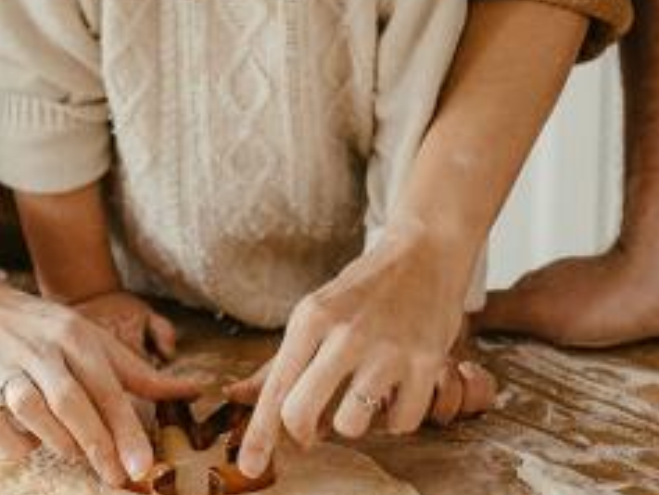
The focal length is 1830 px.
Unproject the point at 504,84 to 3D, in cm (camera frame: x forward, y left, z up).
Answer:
(133, -13, 12)

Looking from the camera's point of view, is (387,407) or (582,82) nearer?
(387,407)

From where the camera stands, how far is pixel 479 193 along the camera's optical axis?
1301 mm

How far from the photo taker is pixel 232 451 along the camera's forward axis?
1.22m

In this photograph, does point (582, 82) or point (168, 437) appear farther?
point (582, 82)

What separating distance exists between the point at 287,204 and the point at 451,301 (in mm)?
184

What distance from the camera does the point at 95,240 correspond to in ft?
4.60

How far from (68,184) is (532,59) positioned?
1.17 ft

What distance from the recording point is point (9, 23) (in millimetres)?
1326

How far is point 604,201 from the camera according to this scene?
2553 millimetres

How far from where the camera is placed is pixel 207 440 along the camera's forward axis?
4.06ft

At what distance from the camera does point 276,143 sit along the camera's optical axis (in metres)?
1.34

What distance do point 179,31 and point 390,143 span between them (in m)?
0.18

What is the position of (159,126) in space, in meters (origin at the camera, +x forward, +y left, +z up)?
(1.34, 0.12, 0.09)

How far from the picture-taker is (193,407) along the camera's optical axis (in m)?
1.30

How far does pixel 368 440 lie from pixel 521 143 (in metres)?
0.25

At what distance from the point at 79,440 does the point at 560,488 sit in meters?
0.31

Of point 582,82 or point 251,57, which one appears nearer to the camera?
point 251,57

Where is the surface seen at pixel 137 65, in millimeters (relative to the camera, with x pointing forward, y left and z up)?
(1313, 138, 131)

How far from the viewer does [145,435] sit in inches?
47.7

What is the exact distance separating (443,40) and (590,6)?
5.2 inches
